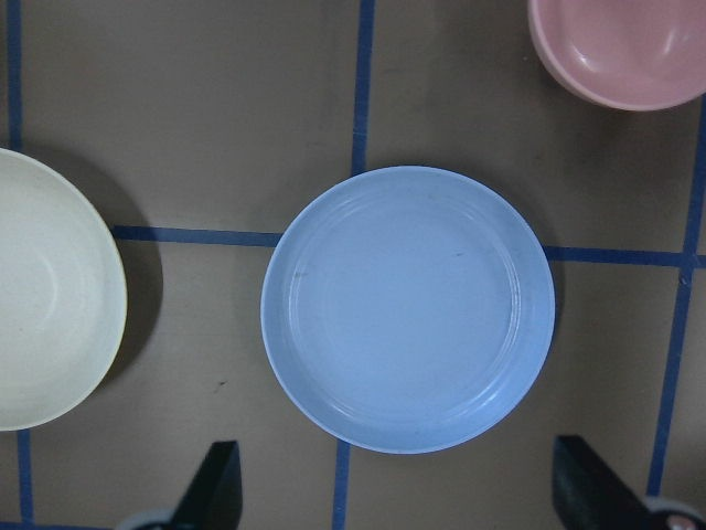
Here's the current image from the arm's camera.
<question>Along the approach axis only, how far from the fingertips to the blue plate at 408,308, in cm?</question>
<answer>20.6cm.</answer>
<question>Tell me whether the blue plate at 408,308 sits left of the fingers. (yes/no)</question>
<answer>No.</answer>
